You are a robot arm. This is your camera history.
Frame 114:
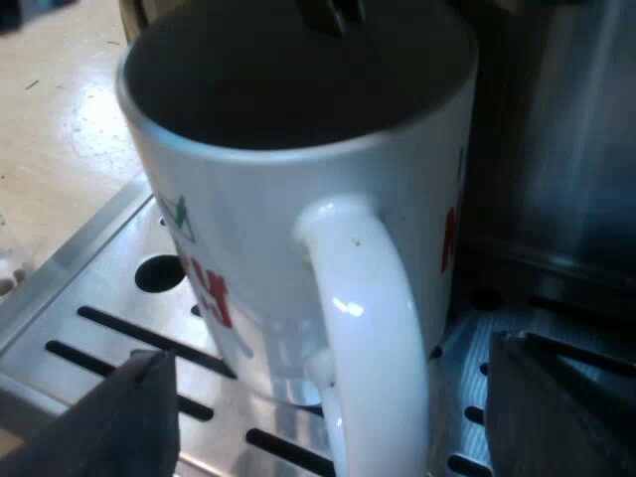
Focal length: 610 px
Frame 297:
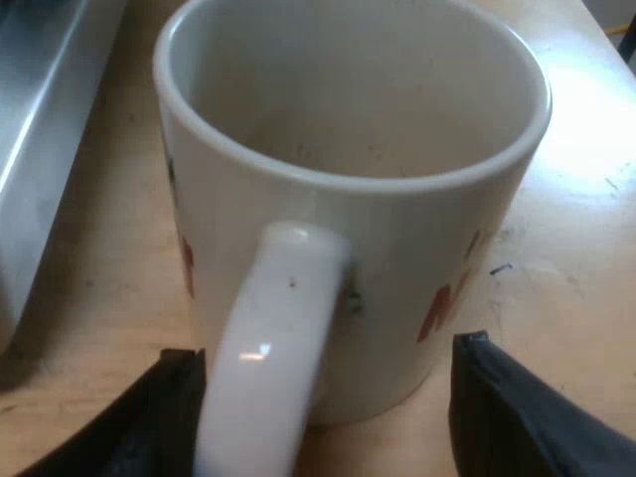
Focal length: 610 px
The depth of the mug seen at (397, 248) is 11.2 centimeters.
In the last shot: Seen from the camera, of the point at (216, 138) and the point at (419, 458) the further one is the point at (419, 458).
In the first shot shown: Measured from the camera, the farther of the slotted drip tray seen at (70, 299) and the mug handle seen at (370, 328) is the slotted drip tray.
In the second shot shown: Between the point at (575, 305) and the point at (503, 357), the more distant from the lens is the point at (575, 305).
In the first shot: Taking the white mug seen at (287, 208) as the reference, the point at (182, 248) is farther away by 2.6 centimeters.
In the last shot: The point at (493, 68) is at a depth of 14.6 centimeters.
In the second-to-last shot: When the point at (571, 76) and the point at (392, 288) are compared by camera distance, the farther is the point at (571, 76).
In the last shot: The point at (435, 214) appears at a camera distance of 10.7 centimeters.
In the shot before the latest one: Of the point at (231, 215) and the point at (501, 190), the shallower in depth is the point at (231, 215).
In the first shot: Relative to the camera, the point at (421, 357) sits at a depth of 10.8 centimeters.
